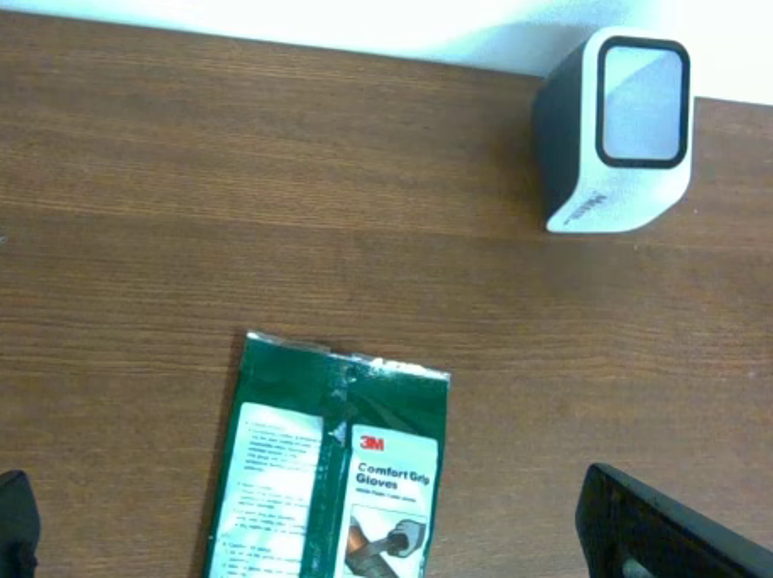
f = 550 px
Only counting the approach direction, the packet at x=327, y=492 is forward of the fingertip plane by 0.18 m.
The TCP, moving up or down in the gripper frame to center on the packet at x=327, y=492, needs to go 0.18 m down.
